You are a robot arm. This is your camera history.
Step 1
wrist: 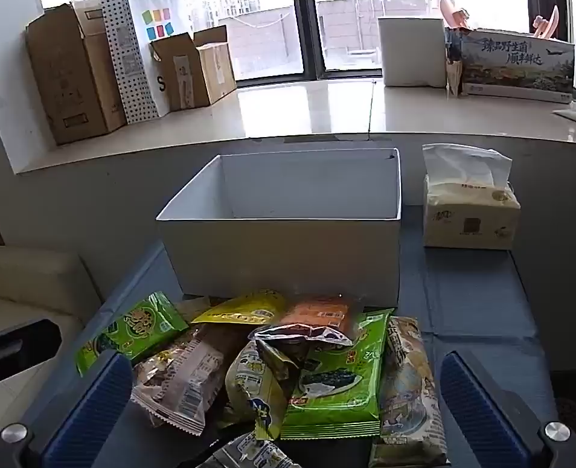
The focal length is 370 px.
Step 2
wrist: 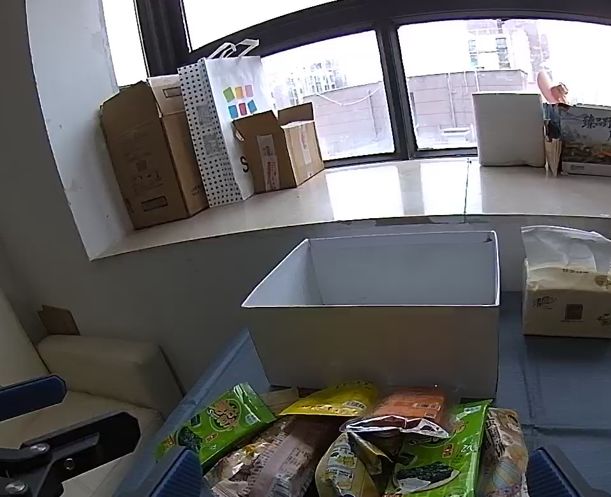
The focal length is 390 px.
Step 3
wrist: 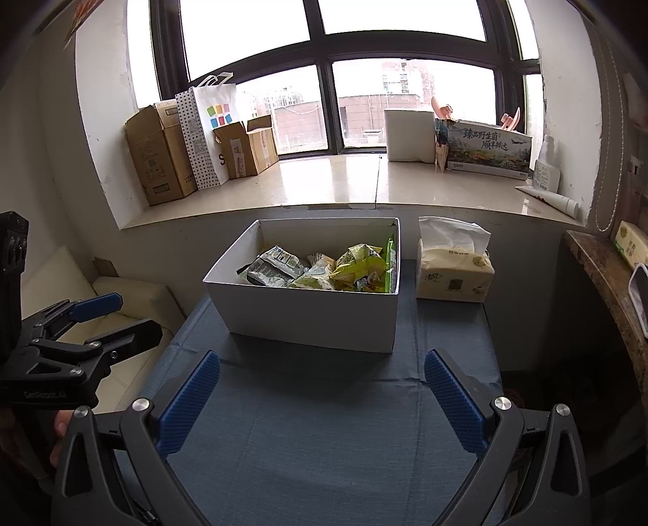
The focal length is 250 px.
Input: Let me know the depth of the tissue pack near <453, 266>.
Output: 14.4 in
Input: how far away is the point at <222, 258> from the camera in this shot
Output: 15.9 in
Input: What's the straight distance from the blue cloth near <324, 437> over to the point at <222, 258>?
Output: 12.6 in
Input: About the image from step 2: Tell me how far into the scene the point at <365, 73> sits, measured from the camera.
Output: 42.5 in
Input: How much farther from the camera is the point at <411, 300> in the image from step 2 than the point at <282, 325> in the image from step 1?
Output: 11.0 in
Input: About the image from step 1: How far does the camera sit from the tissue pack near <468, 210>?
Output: 17.9 in
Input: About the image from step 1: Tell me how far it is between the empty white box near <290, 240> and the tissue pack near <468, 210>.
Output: 9.7 in
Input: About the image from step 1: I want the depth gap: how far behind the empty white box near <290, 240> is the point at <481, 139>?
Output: 4.6 in
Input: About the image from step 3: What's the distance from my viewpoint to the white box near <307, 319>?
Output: 13.5 in
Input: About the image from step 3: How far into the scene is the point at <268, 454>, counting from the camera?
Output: 10.0 in
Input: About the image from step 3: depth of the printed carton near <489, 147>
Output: 21.3 in
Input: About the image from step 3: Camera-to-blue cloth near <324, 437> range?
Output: 10.6 in
